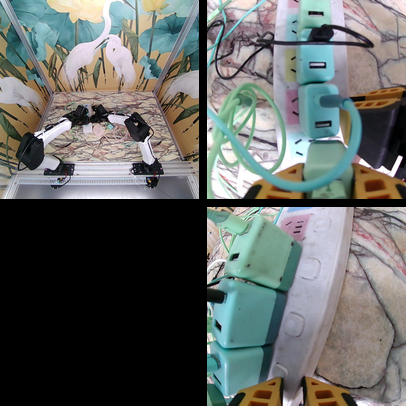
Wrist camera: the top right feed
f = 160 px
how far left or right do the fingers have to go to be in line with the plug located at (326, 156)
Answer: Right 0.4 cm
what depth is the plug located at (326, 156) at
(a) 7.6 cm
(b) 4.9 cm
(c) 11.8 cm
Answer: a
